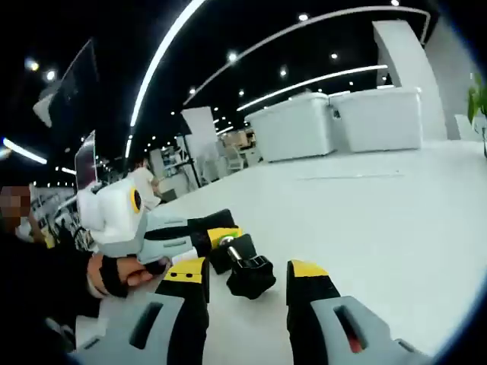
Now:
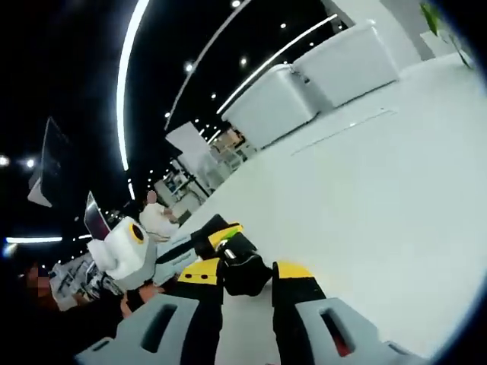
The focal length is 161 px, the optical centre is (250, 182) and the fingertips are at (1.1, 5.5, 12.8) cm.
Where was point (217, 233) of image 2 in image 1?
[218, 229]
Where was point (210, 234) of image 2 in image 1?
[210, 228]
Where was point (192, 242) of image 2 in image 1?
[189, 230]
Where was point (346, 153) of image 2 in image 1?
[353, 199]
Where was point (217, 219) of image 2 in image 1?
[225, 214]
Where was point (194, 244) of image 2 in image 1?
[191, 232]
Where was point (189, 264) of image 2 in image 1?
[181, 252]
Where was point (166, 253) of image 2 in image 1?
[156, 230]
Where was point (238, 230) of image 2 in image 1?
[239, 233]
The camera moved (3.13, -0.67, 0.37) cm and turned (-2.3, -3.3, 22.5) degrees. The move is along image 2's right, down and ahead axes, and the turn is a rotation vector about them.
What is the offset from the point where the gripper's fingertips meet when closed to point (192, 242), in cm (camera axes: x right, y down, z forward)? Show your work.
Match in image 1: (189, 230)
Lens distortion: small
Corrected for the turn = (189, 230) rotated by (2.3, 3.3, -22.5) degrees = (221, 240)
Disparity in x = 221 - 192 = 29 px
Pixels from centre = 221 - 250 = -29 px
Depth = (focal length * move right - pixels from centre * move ahead) / disparity = (161 * 3.13 - (-29) * 0.37) / 29 = (503.93 - (-10.73)) / 29 = 514.66 / 29 = 17.7 cm
Right of the camera: about -7.0 cm
Down from the camera: about 7.4 cm
Offset = (right, down, depth) - fingertips = (-7.0, 7.4, 17.7) - (1.1, 5.5, 12.8) = (-8.1, 1.9, 4.9) cm
Would the fingertips close on that exact spot? no
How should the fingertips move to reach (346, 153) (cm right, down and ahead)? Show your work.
Match in image 1: (353, 199)
Lens distortion: too large to triangulate
Estimated depth: about 21.2 cm
Right of the camera: about 14.7 cm
Down from the camera: about -4.4 cm
Offset = (right, down, depth) - fingertips = (14.7, -4.4, 21.2) - (1.1, 5.5, 12.8) = (13.6, -9.9, 8.4) cm
Would the fingertips close on that exact spot? no
